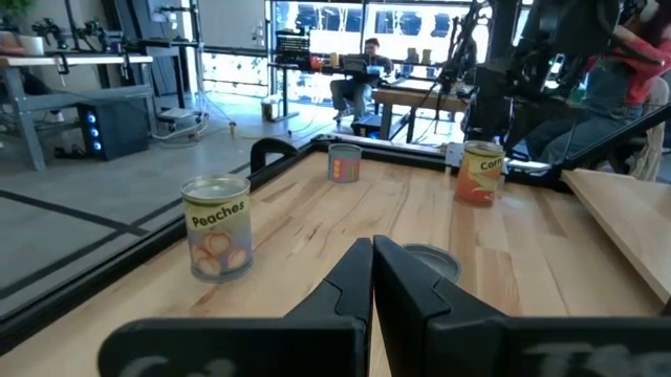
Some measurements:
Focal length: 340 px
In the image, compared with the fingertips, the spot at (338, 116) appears higher.
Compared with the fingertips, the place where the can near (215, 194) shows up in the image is higher.
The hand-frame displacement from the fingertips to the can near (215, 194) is 0.134 m left, 0.062 m down and 0.220 m forward.
